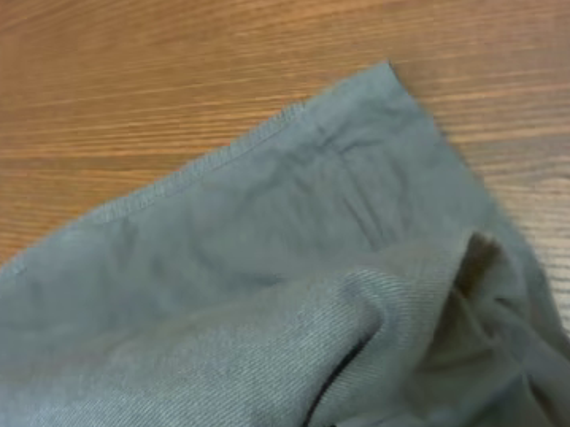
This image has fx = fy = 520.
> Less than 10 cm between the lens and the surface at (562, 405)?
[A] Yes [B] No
[B] No
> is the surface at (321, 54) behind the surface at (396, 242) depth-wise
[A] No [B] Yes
[B] Yes
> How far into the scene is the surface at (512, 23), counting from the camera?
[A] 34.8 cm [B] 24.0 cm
[B] 24.0 cm
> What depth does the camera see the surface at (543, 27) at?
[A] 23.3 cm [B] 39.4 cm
[A] 23.3 cm
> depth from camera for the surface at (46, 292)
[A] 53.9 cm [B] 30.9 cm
[B] 30.9 cm
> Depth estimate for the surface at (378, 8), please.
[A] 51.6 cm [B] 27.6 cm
[B] 27.6 cm
